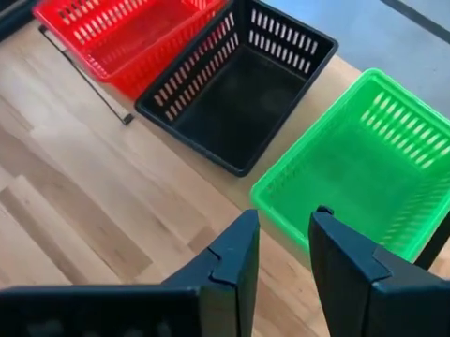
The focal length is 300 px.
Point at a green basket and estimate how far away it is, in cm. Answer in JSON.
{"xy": [378, 168], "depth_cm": 28.9}
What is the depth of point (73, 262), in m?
0.397
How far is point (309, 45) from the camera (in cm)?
28.8
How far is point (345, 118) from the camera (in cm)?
28.6
